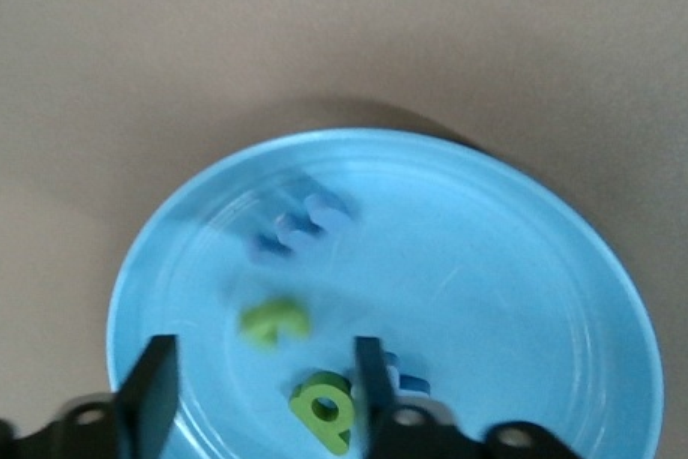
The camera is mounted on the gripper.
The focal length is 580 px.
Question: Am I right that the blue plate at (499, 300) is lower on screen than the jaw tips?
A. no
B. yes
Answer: A. no

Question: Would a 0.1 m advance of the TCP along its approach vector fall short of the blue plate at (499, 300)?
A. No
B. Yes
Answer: A. No

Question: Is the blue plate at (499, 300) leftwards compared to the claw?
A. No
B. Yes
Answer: A. No

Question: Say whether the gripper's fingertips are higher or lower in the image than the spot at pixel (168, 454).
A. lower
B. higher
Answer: B. higher

